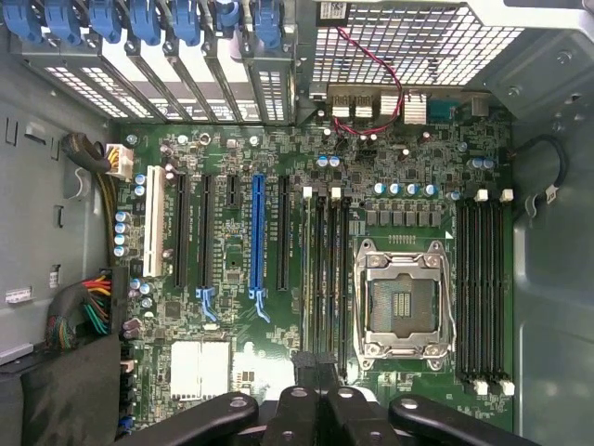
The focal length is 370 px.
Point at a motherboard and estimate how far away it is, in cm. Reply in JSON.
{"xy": [275, 242], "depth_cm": 29.6}
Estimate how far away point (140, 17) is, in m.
0.176
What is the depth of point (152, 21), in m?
0.179
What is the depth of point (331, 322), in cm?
29.1
